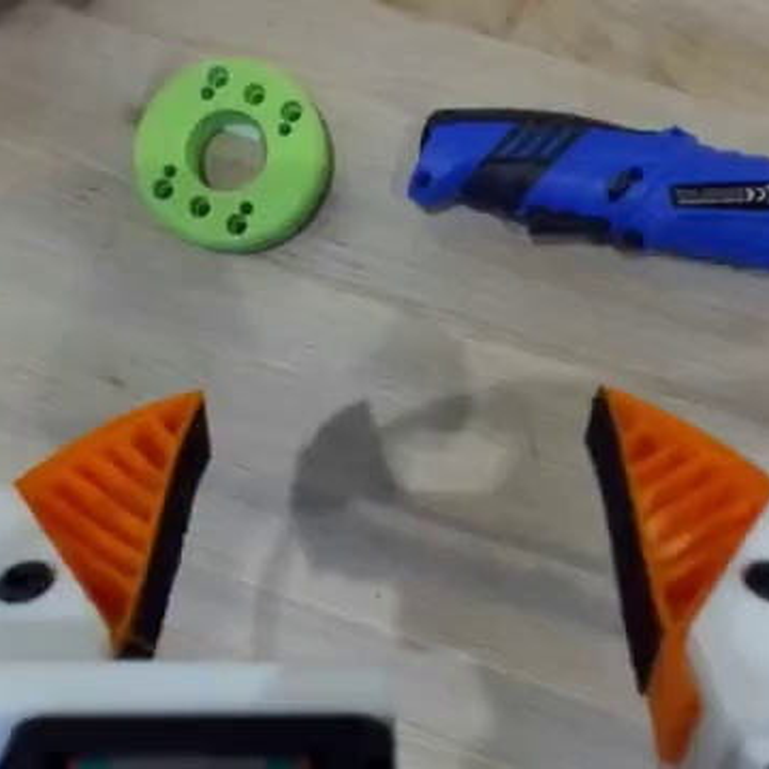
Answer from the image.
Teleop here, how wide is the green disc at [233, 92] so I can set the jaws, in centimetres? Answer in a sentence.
The real width of the green disc at [233, 92] is roughly 9.0 cm.
